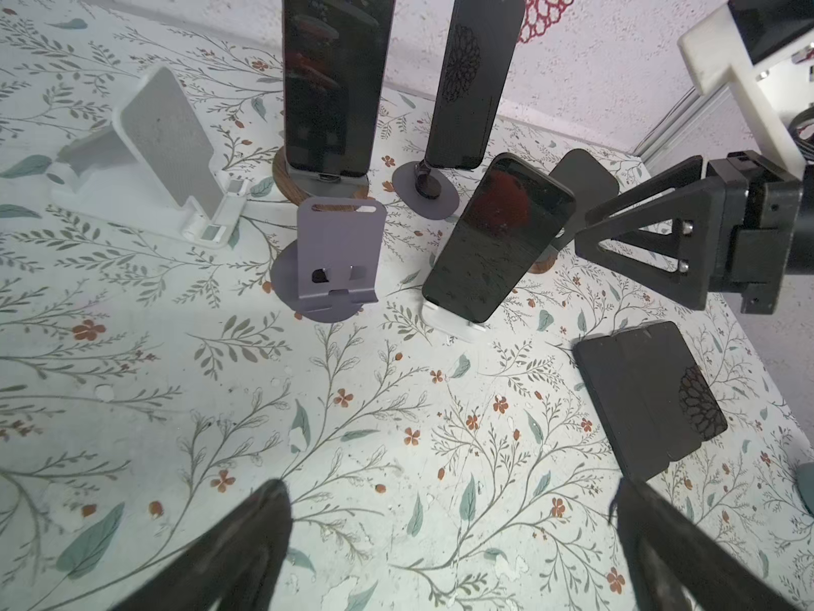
Suppose the white phone stand at (102, 172) gets nudged to the left in the picture; would it end up more centred?
Answer: No
Turning the image 90 degrees clockwise, in which half would the white phone stand at (102, 172) land, bottom or top?
Answer: Top
